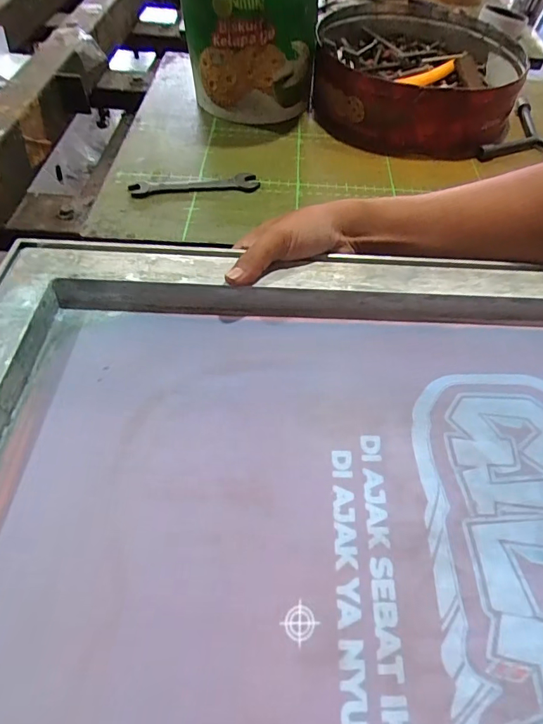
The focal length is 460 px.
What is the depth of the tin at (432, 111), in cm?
59.6
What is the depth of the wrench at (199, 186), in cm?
46.4
